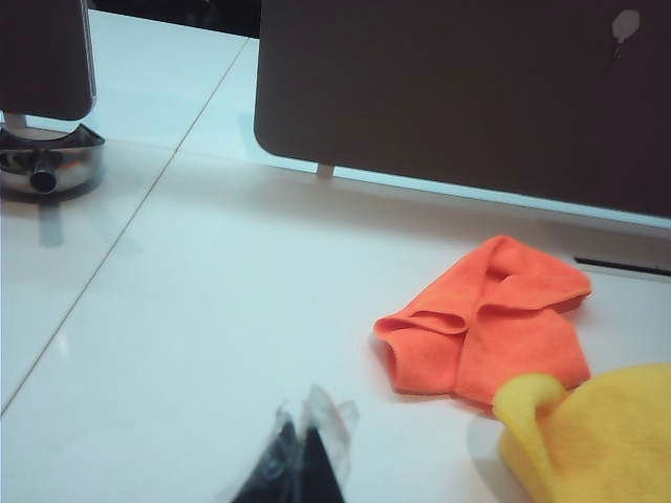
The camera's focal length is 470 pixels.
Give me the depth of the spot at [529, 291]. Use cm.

Roughly 48.2 centimeters from the viewpoint.

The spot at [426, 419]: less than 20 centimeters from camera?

No.

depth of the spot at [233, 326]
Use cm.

Depth: 40.2 centimeters.

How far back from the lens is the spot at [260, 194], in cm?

59.4 centimeters from the camera.

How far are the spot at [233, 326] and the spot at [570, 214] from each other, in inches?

The distance is about 21.3 inches.

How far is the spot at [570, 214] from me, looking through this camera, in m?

Somewhere near 0.709 meters.

